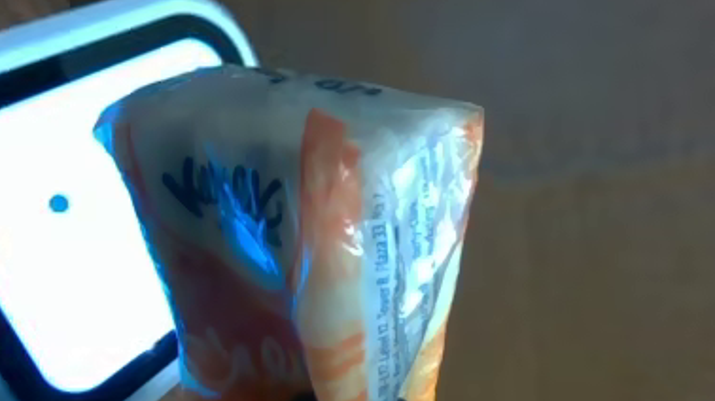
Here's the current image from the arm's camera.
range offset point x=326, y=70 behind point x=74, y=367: 9 cm
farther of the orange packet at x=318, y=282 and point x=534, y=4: point x=534, y=4
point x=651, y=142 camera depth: 19 cm
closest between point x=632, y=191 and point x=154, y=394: point x=154, y=394
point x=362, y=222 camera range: 8 cm
